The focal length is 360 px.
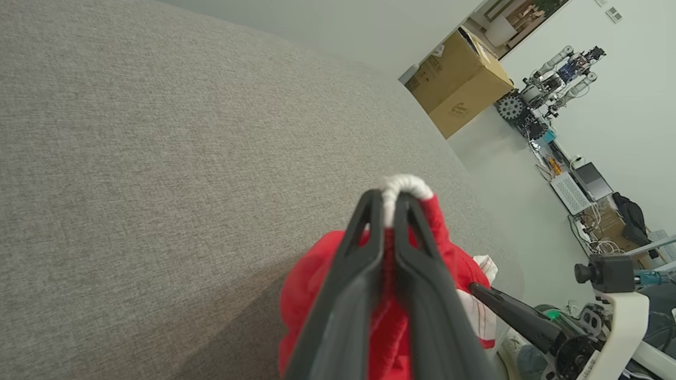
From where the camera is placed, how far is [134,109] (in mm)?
222

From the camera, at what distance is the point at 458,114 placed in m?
1.372

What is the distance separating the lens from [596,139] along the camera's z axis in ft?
9.229

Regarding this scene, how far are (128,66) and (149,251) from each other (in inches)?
4.92

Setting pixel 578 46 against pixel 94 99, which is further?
pixel 578 46

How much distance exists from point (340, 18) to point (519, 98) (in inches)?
90.66

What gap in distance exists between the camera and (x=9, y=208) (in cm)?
15.7

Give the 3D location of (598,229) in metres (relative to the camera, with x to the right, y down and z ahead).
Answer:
(1.875, 0.288, 2.411)

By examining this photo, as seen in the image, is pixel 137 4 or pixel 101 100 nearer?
pixel 101 100

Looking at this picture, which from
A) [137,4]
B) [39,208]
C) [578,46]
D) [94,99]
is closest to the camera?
[39,208]

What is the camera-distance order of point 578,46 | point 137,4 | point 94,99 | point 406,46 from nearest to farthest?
point 94,99 → point 137,4 → point 406,46 → point 578,46

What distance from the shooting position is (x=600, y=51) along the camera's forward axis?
104.05 inches

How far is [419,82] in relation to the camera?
1274 mm

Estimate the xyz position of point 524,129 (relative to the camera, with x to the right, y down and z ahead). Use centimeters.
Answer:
(151.9, -49.8, 280.0)

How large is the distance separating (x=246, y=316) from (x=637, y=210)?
3.304 meters

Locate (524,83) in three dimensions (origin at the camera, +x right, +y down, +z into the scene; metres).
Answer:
(1.587, -0.916, 2.927)

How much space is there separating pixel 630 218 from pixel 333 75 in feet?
10.053

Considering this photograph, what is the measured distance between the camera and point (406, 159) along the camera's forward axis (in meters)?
0.439

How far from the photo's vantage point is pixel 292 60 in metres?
0.377

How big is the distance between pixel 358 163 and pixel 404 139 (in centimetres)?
13.5

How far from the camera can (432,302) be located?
7.1 centimetres

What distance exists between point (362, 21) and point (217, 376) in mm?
883

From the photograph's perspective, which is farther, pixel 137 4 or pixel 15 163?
pixel 137 4
